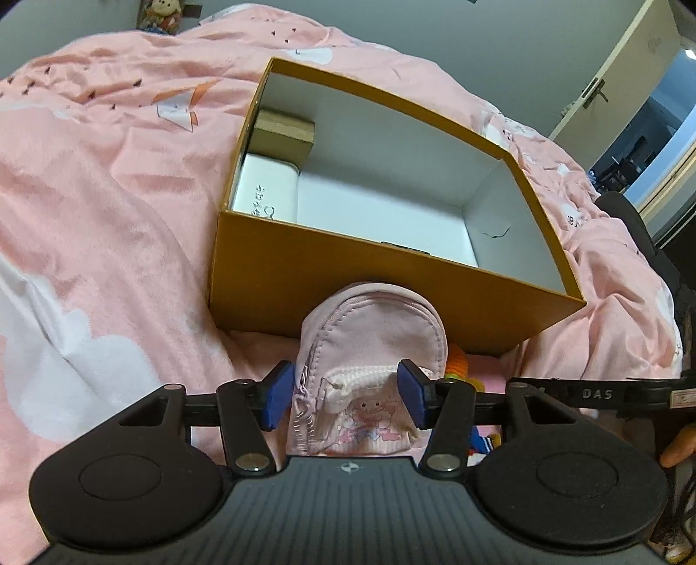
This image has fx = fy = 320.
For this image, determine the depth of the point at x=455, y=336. 26.0cm
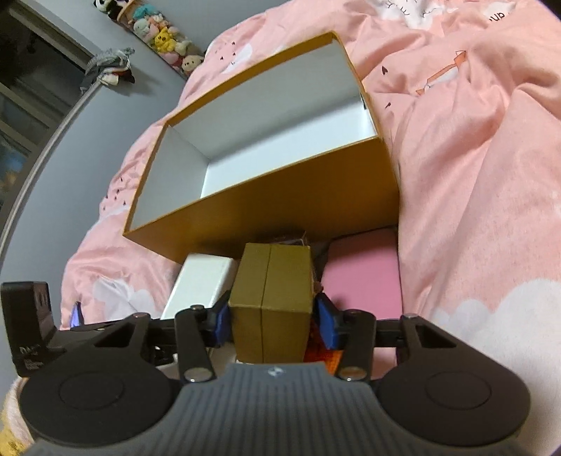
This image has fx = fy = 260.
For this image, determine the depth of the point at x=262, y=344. 13.1cm
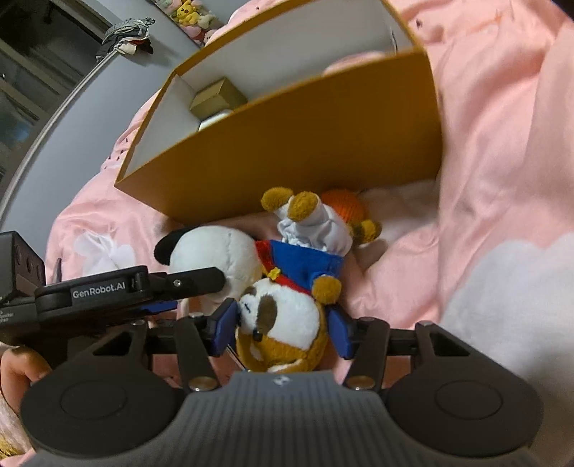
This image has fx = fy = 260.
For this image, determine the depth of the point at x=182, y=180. 23.4cm
